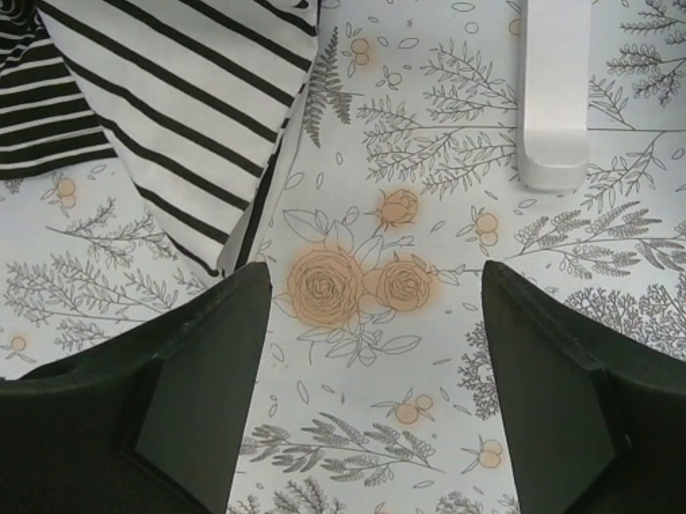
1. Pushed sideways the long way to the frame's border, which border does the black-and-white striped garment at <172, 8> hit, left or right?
right
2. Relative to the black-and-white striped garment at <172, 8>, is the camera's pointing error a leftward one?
no
